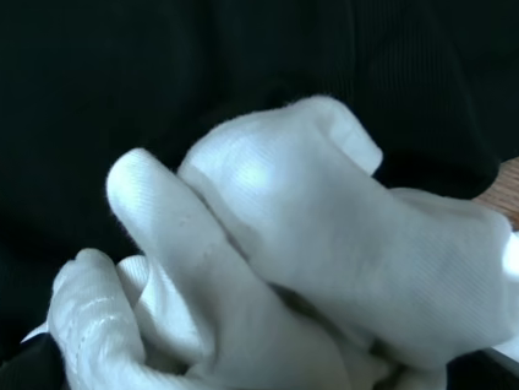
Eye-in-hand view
Which of the image's two halves, right or left, should you print if you want the part of the fabric located at (x=26, y=84) out of the print? Right.
If you had to point to where the fabric located at (x=26, y=84) is, would you point left or right of centre? Left.
